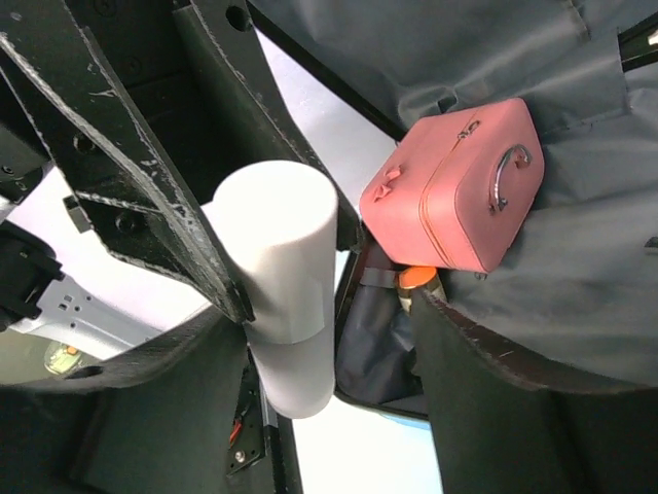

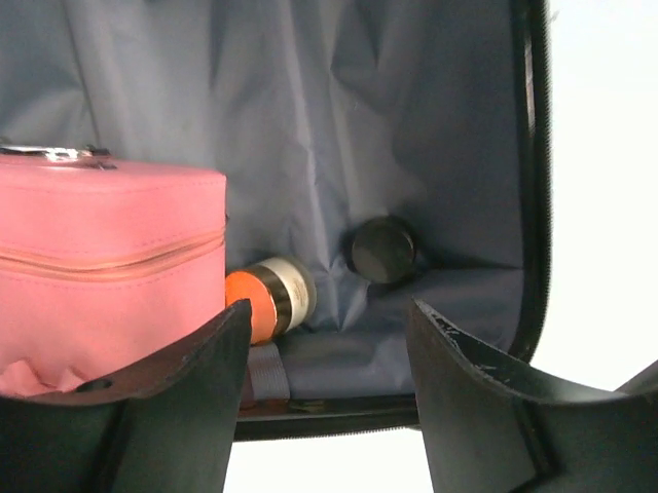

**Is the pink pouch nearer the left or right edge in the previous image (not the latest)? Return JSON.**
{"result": "right"}

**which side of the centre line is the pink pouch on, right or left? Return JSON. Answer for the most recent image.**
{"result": "left"}

